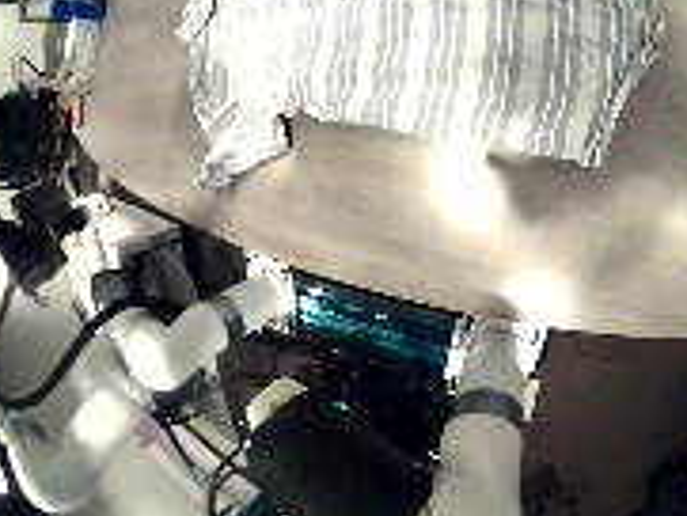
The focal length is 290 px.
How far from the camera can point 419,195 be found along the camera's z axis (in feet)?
1.037

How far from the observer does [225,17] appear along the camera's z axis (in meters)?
0.345

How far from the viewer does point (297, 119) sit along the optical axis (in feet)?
1.182

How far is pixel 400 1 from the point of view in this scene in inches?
9.07

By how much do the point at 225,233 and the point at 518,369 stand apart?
1.746 ft

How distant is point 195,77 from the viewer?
0.424 meters

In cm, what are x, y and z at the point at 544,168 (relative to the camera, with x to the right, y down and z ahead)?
(20.3, -8.4, 23.9)

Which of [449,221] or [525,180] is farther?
[449,221]

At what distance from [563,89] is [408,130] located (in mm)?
164

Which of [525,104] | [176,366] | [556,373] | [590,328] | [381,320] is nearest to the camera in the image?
[525,104]

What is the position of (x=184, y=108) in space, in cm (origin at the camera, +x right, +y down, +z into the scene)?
(-32.2, -28.5, 47.5)

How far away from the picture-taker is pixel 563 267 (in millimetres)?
261

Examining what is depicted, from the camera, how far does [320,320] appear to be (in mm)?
594

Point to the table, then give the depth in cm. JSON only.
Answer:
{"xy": [616, 240], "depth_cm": 22.2}

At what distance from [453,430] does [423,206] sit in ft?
0.852

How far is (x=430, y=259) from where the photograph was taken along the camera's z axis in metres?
0.338

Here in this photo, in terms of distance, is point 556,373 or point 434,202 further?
point 556,373

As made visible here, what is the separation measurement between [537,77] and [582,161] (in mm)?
92
